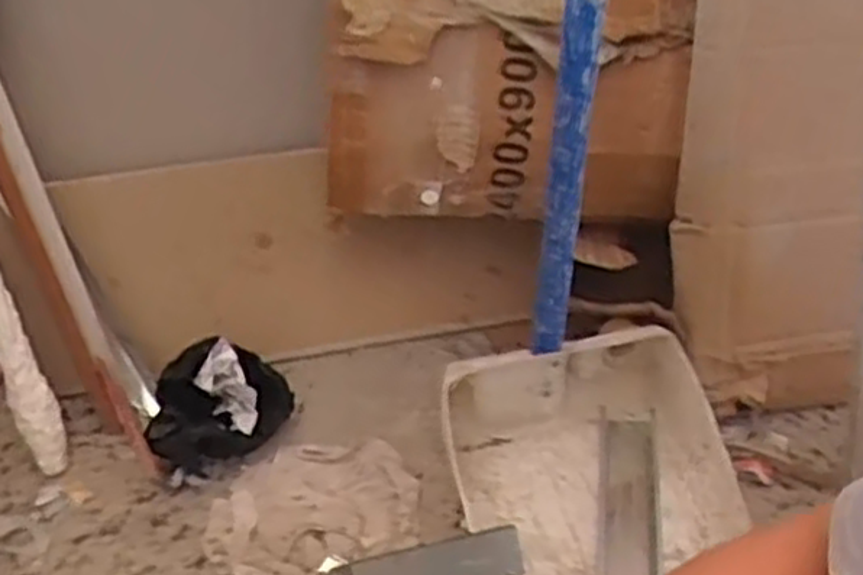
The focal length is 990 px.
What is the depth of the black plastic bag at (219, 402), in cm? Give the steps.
Edge pixels: (149, 450), (278, 371)
True span ≈ 13.0 cm
Span in pixels = √((278 − 149)² + (450 − 371)²) = 151 px
Depth = focal length × true span / span in pixels = 990 × 13.0 / 151 = 85.2 cm
